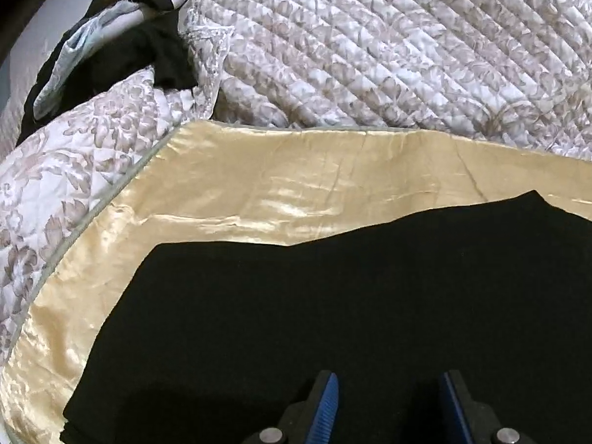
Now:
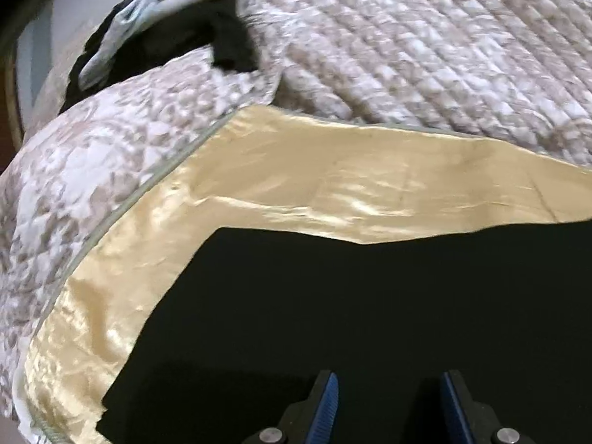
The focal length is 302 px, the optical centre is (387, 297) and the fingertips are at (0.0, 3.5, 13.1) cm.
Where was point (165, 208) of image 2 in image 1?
[113, 230]
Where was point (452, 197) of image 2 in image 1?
[380, 191]
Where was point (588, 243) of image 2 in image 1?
[522, 220]
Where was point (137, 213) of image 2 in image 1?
[88, 238]
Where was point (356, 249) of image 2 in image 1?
[282, 251]
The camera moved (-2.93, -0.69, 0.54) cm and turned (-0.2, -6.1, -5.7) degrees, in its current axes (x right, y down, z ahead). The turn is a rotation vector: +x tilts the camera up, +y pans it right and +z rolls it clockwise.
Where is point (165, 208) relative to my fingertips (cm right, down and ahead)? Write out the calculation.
Match in image 1: (113, 230)
Lens distortion: too large to triangulate
Estimated depth ≈ 21.5 cm
Right of the camera ≈ -20.6 cm
Down from the camera ≈ -8.3 cm
Offset = (right, down, depth) - fingertips = (-20.6, -8.3, 21.5) - (0.0, 3.5, 13.1) = (-20.6, -11.8, 8.4) cm
Is that point where the fingertips would close? no
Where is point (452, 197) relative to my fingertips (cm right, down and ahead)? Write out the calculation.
Match in image 1: (380, 191)
Lens distortion: too large to triangulate
Estimated depth ≈ 27.0 cm
Right of the camera ≈ 6.2 cm
Down from the camera ≈ -9.5 cm
Offset = (right, down, depth) - fingertips = (6.2, -9.5, 27.0) - (0.0, 3.5, 13.1) = (6.2, -13.0, 13.9) cm
Is that point where the fingertips would close? no
